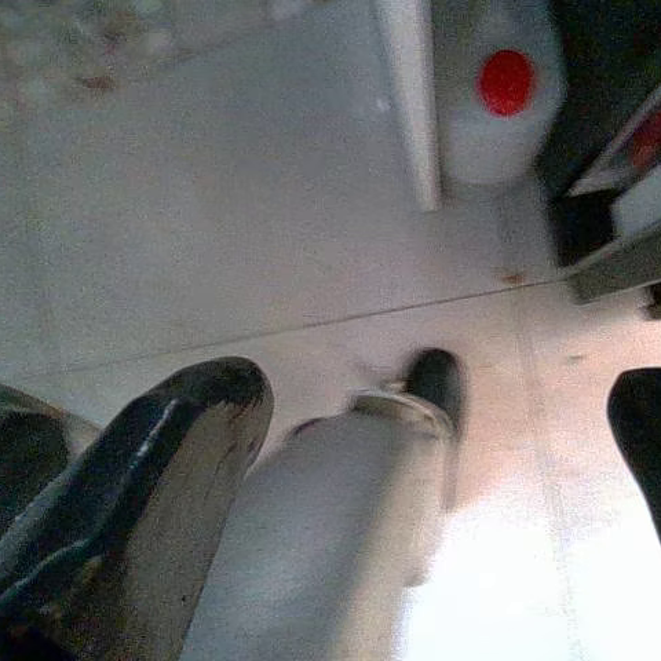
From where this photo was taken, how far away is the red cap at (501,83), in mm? About 401 millimeters.
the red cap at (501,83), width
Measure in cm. About 4.2 centimeters.
